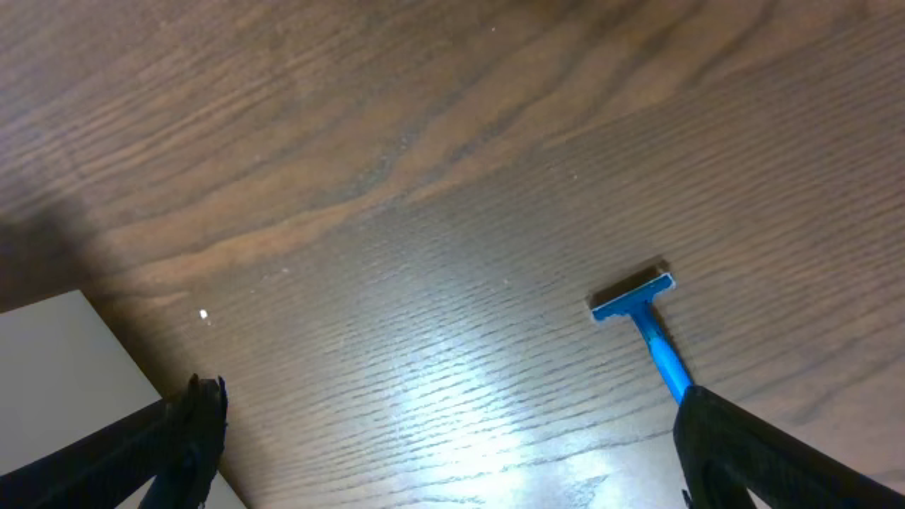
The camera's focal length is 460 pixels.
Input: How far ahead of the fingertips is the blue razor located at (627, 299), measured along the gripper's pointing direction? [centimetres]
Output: Around 12.6 cm forward.
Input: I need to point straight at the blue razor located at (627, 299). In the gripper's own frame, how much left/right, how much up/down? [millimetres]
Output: It's 88 mm to the right and 44 mm down in the gripper's frame.
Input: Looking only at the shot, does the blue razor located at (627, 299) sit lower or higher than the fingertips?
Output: In the shot, the blue razor located at (627, 299) appears higher than the fingertips.
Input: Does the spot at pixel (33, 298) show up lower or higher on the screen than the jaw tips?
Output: In the photo, the spot at pixel (33, 298) appears higher than the jaw tips.
